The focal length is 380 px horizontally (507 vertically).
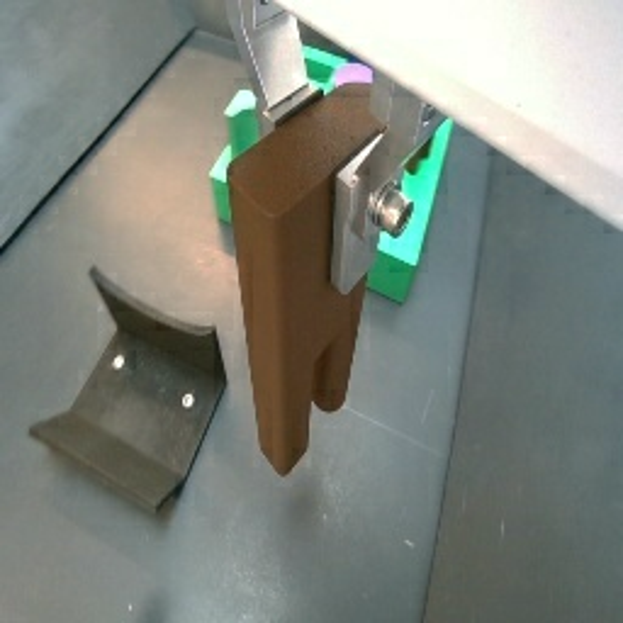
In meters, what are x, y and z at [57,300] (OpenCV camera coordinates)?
(-0.259, -0.009, 0.395)

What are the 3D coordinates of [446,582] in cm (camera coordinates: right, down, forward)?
(10.6, 15.1, 28.0)

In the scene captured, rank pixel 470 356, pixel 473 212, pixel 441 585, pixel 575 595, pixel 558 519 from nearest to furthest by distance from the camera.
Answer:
pixel 575 595
pixel 558 519
pixel 441 585
pixel 470 356
pixel 473 212

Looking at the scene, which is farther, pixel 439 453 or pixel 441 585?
pixel 439 453

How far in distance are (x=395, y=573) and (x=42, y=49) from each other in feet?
1.925

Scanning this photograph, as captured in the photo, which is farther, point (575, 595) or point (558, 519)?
point (558, 519)

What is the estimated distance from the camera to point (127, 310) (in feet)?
1.099

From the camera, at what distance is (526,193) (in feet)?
1.394

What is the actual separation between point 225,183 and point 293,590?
300 mm

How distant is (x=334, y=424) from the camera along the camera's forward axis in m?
0.348

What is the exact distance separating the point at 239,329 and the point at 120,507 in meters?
0.157

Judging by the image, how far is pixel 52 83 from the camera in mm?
467

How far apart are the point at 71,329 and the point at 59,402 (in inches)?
2.35

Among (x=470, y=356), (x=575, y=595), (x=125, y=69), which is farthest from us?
(x=125, y=69)

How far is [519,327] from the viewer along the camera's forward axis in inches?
13.58

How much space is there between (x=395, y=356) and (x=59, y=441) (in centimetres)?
29.9

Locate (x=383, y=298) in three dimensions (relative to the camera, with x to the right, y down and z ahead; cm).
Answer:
(8.5, -1.1, 40.9)

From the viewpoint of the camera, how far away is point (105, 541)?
0.986ft

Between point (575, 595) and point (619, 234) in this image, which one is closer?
point (575, 595)

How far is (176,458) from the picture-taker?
0.323 metres

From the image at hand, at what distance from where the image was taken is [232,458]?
332 mm

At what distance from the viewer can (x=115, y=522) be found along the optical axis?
0.307 meters

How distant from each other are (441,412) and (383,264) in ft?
0.396
